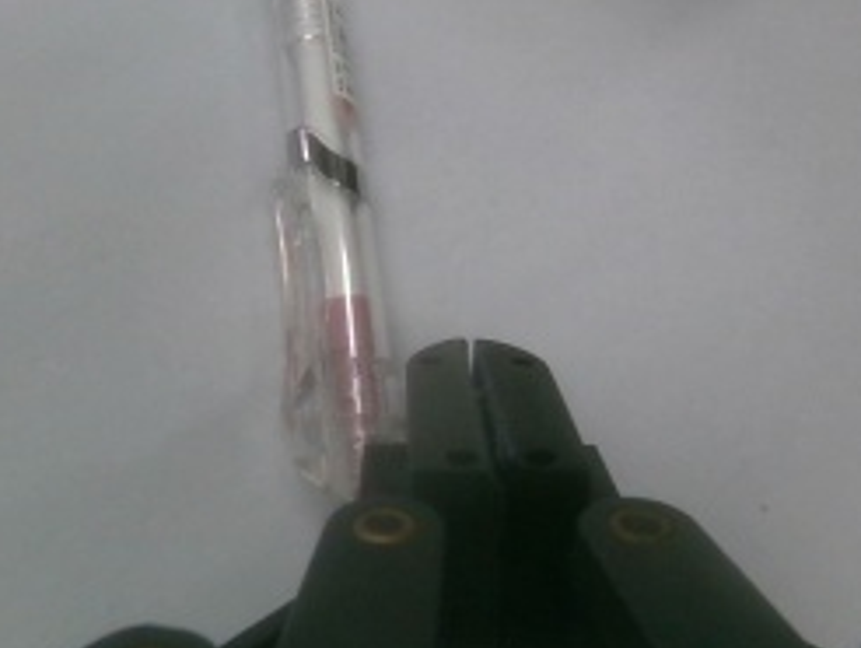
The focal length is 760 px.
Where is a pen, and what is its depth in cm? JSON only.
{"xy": [341, 404], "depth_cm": 10.5}
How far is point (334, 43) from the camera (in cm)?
13.3
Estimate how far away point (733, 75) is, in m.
0.142
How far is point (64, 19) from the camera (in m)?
0.127
